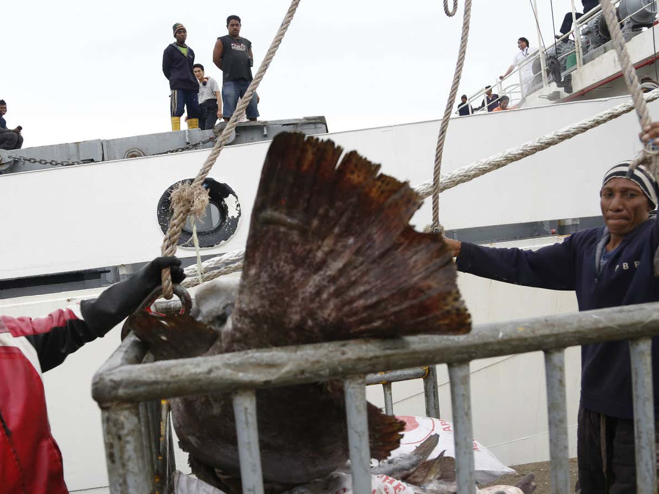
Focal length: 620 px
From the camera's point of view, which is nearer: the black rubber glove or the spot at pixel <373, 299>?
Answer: the spot at pixel <373, 299>
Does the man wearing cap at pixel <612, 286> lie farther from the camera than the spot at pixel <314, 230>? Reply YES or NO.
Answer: YES
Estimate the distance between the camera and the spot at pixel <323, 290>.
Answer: roughly 4.2ft
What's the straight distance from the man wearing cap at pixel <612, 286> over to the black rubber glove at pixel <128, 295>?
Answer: roughly 5.5ft
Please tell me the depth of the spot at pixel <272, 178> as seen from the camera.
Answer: roughly 4.2ft
